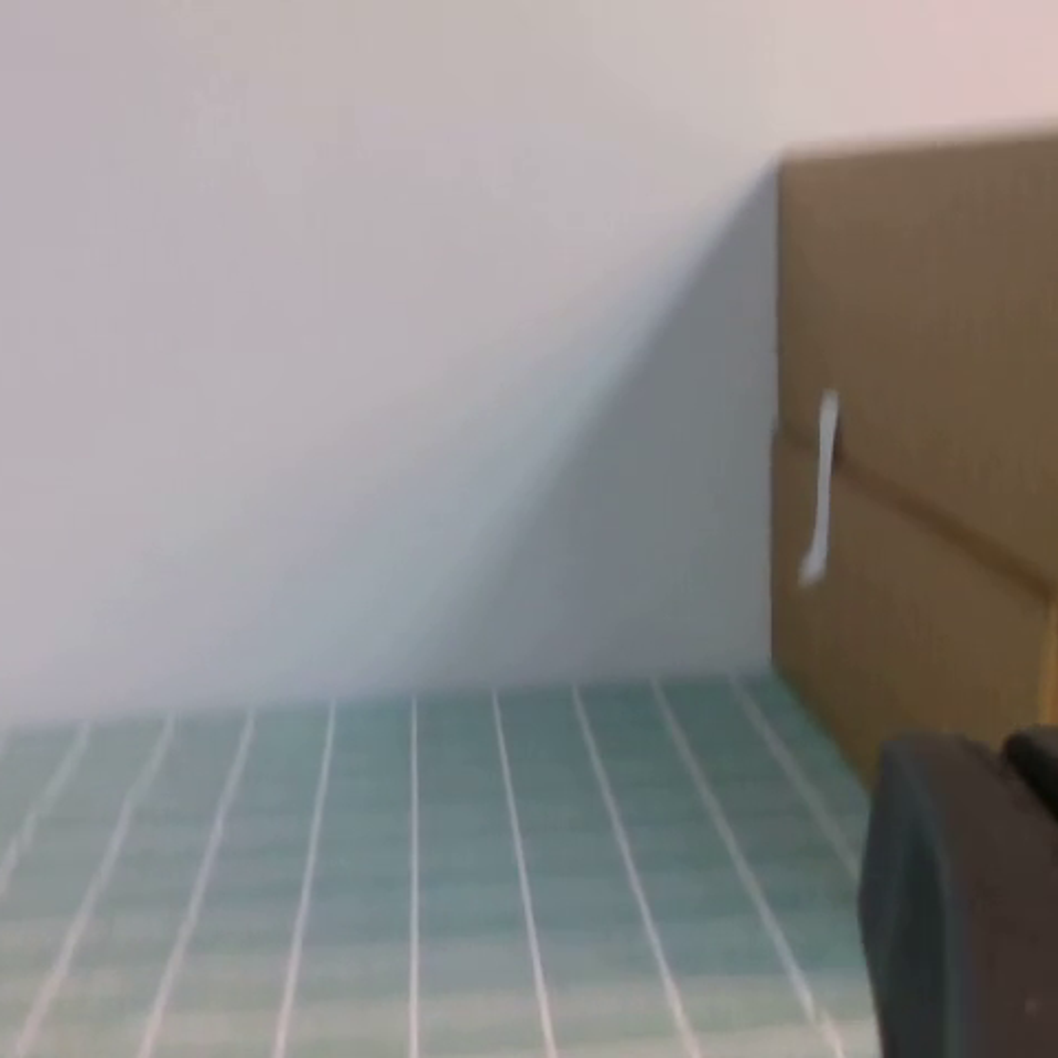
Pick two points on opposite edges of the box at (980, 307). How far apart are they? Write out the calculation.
Actual size ≈ 14.1 cm
Edge pixels: (980, 142), (980, 538)
Apparent size = 538 − 142 = 396 px
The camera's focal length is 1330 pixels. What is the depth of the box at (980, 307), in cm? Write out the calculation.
Depth = focal length × actual size / apparent size = 1330 × 14.1 / 396 = 47.4 cm
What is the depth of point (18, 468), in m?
0.719
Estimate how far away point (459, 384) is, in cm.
72.6
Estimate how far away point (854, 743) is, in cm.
65.5
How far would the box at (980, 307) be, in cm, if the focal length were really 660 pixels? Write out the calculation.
Depth = focal length × actual size / apparent size = 660 × 14.1 / 396 = 23.5 cm
